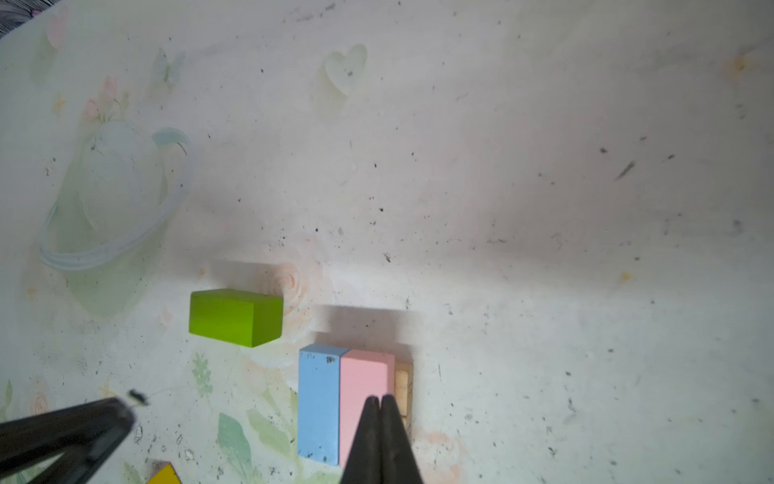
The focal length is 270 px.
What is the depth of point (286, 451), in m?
0.204
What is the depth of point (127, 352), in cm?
27.1
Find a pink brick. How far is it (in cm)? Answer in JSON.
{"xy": [367, 367], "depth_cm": 15.2}
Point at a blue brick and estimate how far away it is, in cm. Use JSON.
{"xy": [318, 357], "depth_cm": 16.3}
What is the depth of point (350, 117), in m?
0.193
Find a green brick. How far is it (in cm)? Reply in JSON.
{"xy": [235, 316], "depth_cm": 18.6}
